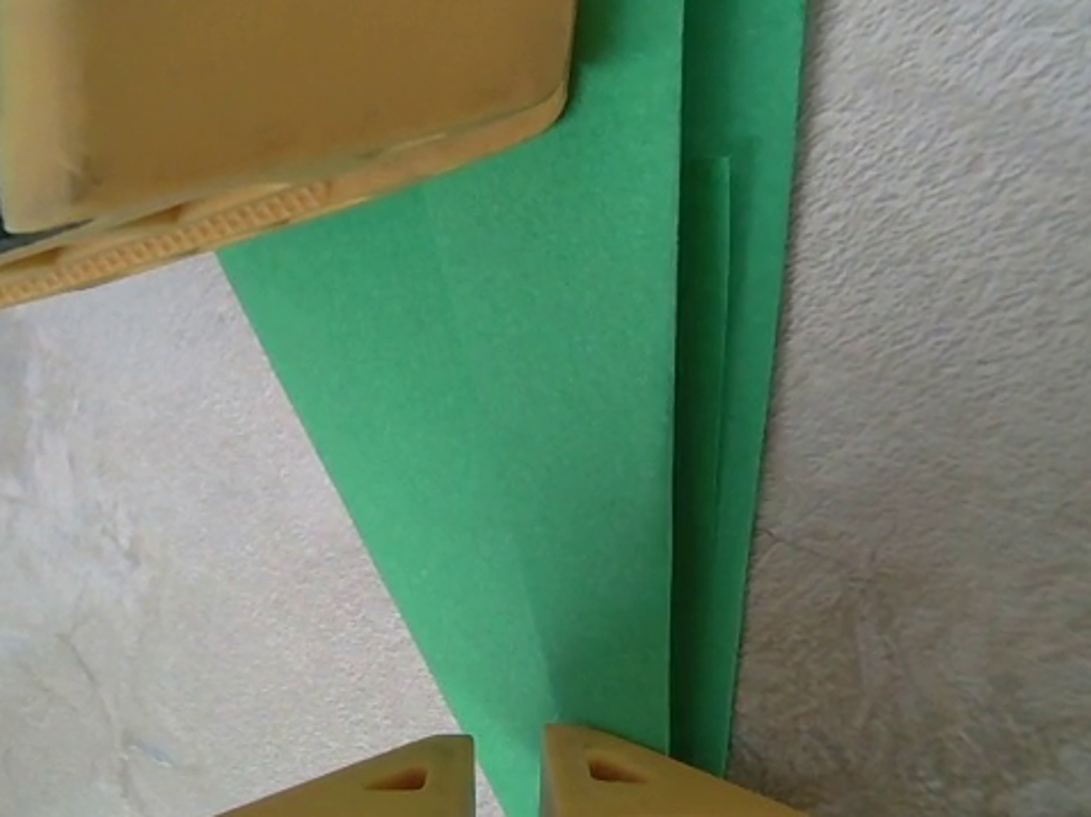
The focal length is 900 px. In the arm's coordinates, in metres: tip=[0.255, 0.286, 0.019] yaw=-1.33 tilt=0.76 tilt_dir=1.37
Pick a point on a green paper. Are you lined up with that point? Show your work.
Green paper: at (467, 330)
Where the gripper would land, going straight down: (555, 744)
Offset right in the picture: about -0.007 m
Offset up in the picture: about 0.045 m
Picture right, in the arm's axes = (cos(yaw), sin(yaw)) = (cos(-1.33), sin(-1.33)) = (0.238, -0.971)
Picture up, in the arm's axes = (-sin(yaw), cos(yaw)) = (0.971, 0.238)
Move = offset right * picture right + offset up * picture up = -0.007 * (0.238, -0.971) + 0.045 * (0.971, 0.238) = (0.042, 0.018) m
New position = tip + move = (0.255, 0.286) + (0.042, 0.018) = (0.297, 0.304) m
Distance to move = sqrt(0.042^2 + 0.018^2) = 0.046 m
Lined up (within 0.02 m)? 0.046 >= 0.02, so no
